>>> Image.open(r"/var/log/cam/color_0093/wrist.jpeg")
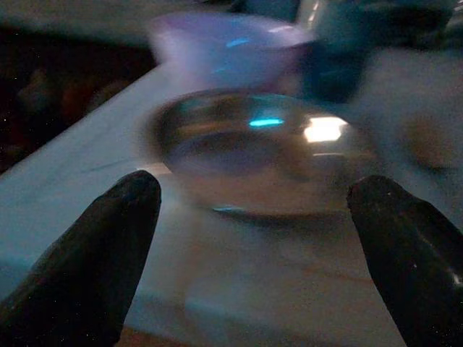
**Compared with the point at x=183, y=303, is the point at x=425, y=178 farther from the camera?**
yes

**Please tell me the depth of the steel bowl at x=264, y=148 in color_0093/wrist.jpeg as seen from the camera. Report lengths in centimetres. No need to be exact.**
The range from the camera to the steel bowl at x=264, y=148 in color_0093/wrist.jpeg is 21 cm.

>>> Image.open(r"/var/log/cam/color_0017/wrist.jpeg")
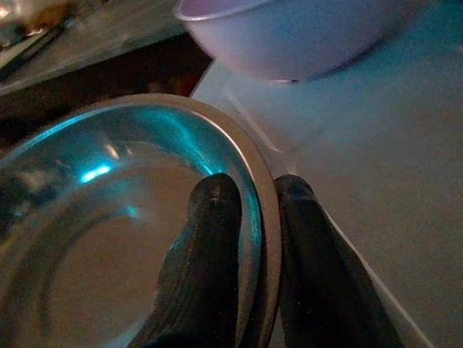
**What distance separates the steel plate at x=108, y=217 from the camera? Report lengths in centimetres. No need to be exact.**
From where the picture was taken, the steel plate at x=108, y=217 is about 15 cm away.

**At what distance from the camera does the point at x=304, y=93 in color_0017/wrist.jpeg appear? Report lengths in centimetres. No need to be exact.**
From where the picture was taken, the point at x=304, y=93 in color_0017/wrist.jpeg is about 16 cm away.

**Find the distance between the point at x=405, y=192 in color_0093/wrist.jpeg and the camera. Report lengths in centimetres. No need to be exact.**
The distance between the lens and the point at x=405, y=192 in color_0093/wrist.jpeg is 8 cm.

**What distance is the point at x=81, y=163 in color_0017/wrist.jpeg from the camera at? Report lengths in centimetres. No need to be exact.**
In camera coordinates, the point at x=81, y=163 in color_0017/wrist.jpeg has a depth of 16 cm.

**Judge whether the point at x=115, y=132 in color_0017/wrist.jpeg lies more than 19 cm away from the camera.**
no

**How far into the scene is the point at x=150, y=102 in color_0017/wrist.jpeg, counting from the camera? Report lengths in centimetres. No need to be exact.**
The z-distance from the camera to the point at x=150, y=102 in color_0017/wrist.jpeg is 13 cm.

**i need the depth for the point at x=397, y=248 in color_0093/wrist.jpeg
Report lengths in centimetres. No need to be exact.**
The point at x=397, y=248 in color_0093/wrist.jpeg is at a depth of 7 cm.

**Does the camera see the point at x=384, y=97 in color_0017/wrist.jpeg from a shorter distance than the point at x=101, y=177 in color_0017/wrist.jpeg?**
yes

